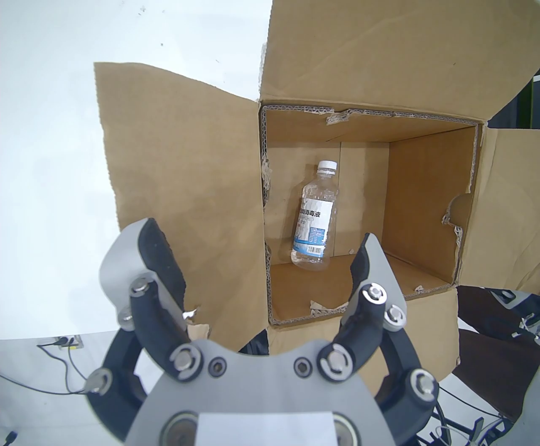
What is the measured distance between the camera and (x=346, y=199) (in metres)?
0.386

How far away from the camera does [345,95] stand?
0.182 meters

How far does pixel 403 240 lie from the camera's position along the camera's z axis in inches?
14.64

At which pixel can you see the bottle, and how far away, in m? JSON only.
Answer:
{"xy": [314, 220], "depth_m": 0.318}

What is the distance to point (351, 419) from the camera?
0.150ft

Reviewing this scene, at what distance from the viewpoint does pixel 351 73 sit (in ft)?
0.539

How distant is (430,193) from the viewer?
31.4 cm

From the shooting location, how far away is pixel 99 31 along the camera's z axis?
0.253m

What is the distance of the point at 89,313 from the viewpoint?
333mm

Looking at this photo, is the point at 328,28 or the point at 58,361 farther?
the point at 58,361

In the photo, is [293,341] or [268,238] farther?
[268,238]

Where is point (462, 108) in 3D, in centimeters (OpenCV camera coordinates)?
(23.0, -13.3, 21.0)

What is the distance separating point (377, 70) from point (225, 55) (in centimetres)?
24.0

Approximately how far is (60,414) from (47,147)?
157.5cm

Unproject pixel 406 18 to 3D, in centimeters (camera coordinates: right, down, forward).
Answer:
(10.6, -15.1, 13.0)

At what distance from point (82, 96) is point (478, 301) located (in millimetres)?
1262

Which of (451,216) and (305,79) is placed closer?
(305,79)

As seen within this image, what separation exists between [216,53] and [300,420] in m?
0.402
